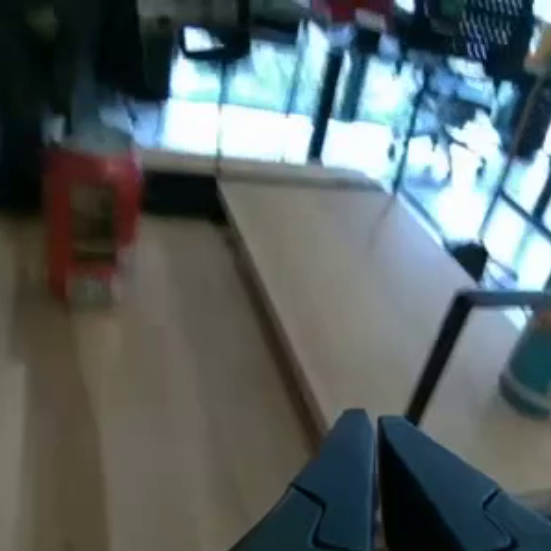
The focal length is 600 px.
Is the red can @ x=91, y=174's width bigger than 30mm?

yep

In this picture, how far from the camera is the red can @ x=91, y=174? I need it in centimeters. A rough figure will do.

38

